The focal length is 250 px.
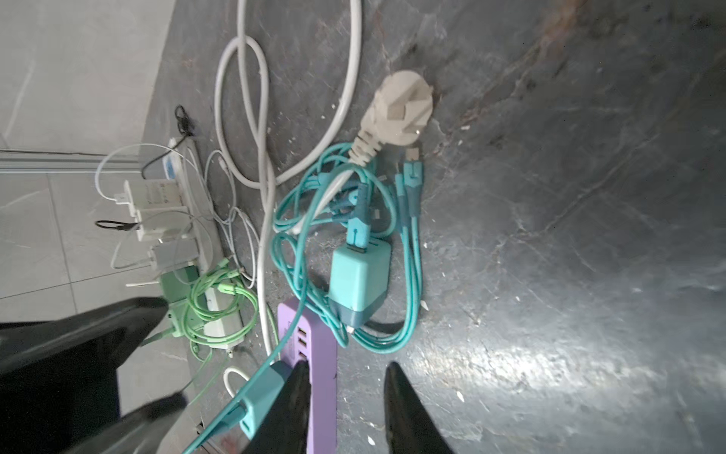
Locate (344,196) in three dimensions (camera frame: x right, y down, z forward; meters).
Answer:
(-0.002, -0.020, 0.182)

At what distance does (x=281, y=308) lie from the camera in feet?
0.786

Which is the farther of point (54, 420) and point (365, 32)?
point (365, 32)

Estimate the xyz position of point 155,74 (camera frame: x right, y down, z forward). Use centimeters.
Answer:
(-38.2, -28.6, 50.7)

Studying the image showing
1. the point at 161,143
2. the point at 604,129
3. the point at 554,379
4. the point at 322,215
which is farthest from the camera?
the point at 161,143

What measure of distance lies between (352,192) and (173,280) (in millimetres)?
322

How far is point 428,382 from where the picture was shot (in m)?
0.176

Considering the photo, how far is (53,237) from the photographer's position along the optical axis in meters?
0.615

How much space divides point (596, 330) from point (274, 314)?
288mm

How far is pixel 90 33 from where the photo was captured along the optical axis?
0.404m

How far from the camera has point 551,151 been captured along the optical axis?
0.375ft

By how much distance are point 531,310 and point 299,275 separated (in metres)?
0.144

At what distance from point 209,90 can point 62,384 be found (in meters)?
0.326

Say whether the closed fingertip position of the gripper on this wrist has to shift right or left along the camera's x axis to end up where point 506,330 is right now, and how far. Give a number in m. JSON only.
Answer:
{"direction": "right", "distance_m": 0.088}

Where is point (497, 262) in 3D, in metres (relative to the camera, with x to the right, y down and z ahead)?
(0.080, 0.018, 0.135)

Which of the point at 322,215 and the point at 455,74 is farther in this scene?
the point at 322,215

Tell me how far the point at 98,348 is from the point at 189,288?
261 mm

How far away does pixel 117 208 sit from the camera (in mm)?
711

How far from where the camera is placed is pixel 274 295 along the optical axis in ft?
0.996

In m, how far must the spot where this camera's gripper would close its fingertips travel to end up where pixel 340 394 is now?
0.180

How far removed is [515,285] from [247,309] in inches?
13.05

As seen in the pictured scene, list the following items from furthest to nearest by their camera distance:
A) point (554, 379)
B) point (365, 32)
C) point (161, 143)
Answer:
point (161, 143) → point (365, 32) → point (554, 379)

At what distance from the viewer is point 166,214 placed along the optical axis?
351 millimetres

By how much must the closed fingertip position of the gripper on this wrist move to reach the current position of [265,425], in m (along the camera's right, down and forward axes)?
(-0.020, -0.002, -0.027)

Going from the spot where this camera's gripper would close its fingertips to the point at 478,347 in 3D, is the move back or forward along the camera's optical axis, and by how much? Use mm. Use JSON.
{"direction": "forward", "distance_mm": 55}

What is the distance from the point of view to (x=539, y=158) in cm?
11.7

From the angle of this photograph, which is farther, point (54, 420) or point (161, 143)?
point (161, 143)
